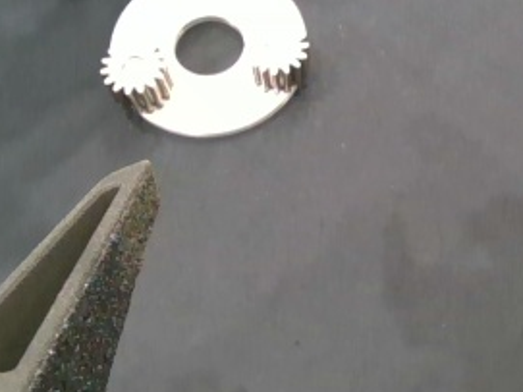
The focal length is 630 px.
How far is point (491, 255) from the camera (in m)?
0.402
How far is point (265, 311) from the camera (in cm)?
38.8
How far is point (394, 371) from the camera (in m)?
0.377
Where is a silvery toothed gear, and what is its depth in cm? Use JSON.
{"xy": [201, 105], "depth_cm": 42.6}
